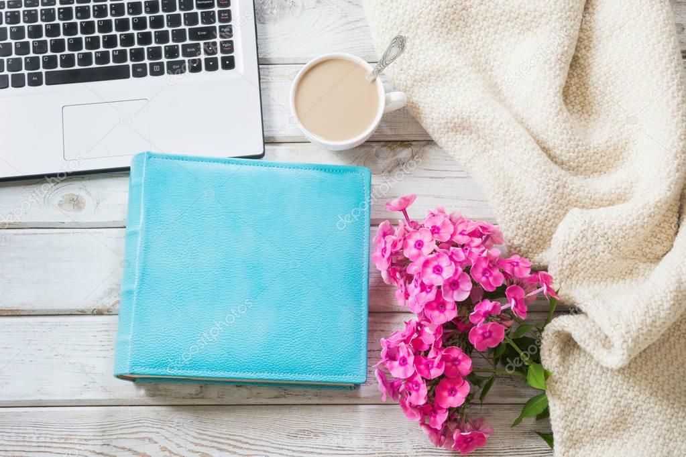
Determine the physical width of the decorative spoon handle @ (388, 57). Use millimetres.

13 mm

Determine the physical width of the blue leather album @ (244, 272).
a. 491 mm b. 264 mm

b

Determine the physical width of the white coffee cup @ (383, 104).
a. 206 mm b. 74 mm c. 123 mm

c

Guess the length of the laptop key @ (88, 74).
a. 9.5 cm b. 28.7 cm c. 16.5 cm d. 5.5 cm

a

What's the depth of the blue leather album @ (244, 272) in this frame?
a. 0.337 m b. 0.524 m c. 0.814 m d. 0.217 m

c

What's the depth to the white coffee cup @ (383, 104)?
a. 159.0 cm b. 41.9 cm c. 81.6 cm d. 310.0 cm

c

